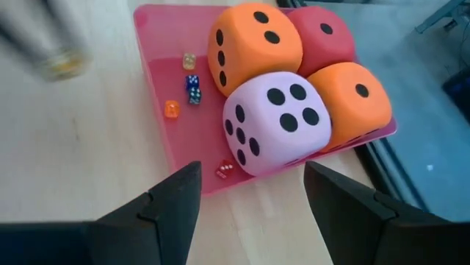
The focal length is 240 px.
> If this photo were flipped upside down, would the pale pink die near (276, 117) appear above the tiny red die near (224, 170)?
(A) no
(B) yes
(A) no
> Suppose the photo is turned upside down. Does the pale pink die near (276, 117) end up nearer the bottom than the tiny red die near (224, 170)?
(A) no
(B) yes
(B) yes
